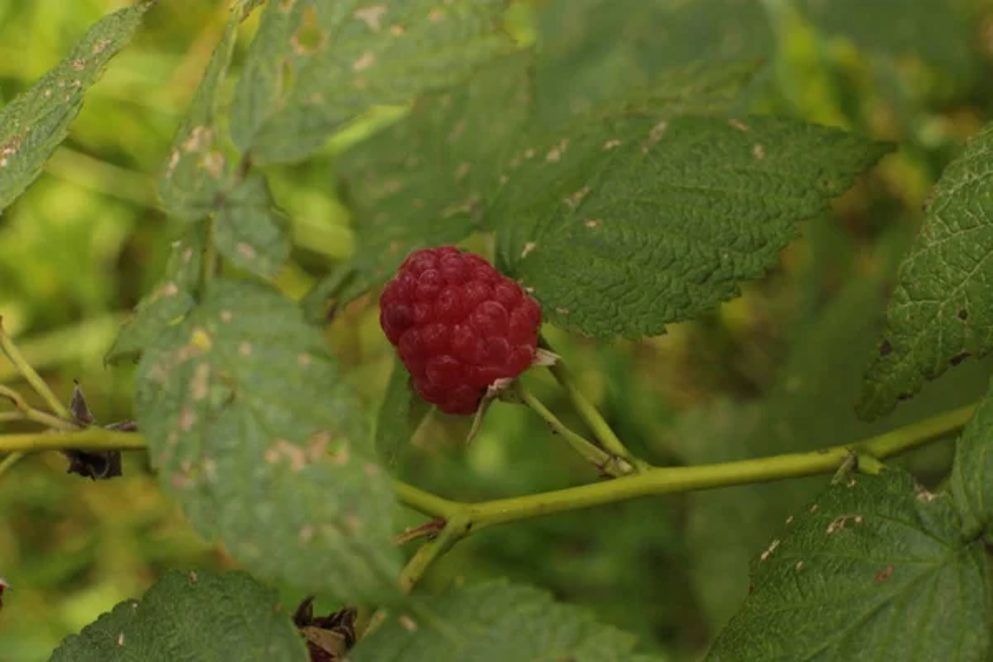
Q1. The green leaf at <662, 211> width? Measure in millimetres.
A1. 26 mm.

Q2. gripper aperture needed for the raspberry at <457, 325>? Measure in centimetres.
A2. 1.7 cm.

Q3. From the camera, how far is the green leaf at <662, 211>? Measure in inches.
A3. 8.5 in.

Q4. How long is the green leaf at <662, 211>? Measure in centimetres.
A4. 4.9 cm.

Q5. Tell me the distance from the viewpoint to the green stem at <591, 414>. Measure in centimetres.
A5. 19.7 cm.

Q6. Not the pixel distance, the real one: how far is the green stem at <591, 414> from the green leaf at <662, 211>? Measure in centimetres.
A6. 3.1 cm.

